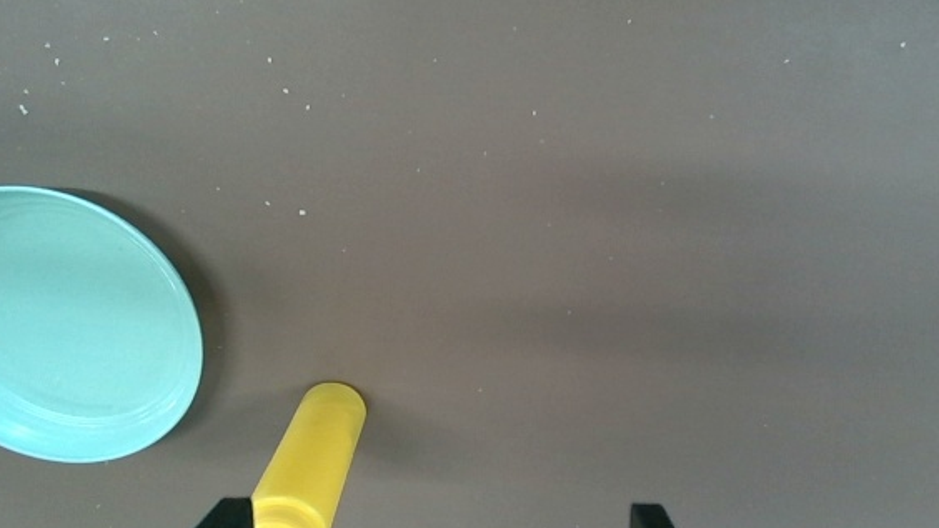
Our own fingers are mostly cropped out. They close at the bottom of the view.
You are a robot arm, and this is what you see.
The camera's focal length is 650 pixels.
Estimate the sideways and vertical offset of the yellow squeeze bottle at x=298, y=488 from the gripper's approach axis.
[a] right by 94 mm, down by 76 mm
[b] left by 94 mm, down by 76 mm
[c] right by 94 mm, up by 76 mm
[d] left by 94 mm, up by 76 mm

[b]

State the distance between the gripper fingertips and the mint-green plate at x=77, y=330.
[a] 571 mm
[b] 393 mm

[b]

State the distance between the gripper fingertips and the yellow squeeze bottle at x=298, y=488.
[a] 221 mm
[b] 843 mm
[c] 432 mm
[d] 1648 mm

[a]

